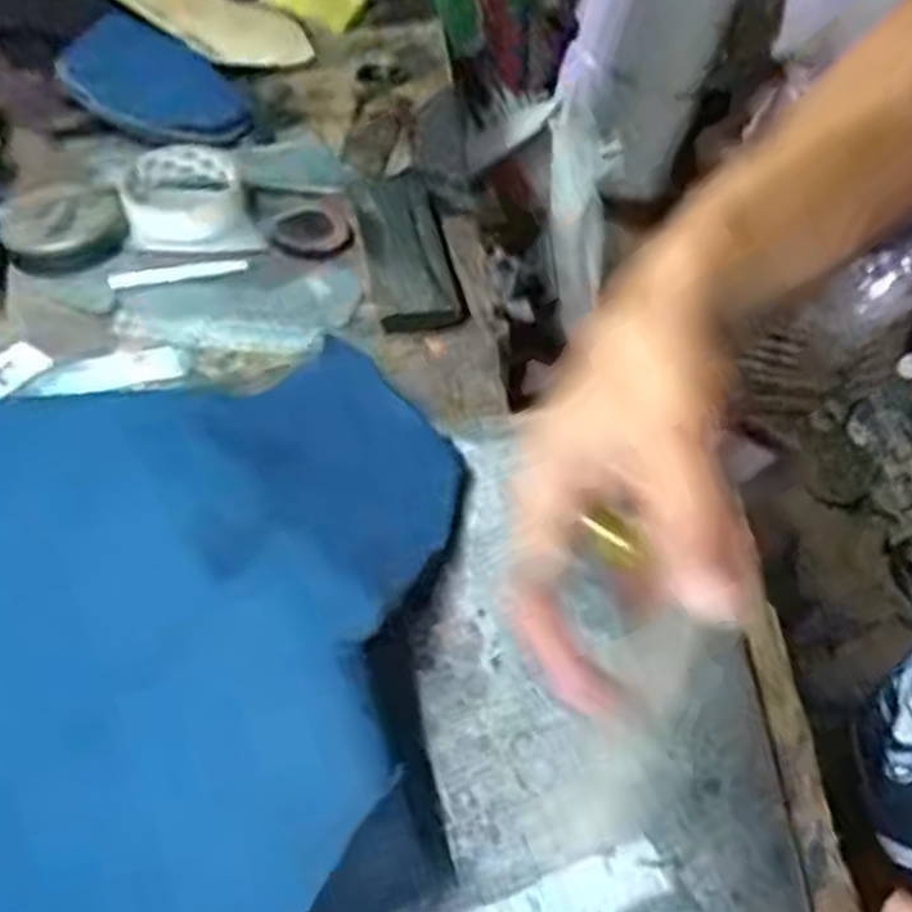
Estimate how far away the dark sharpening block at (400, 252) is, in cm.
70.3
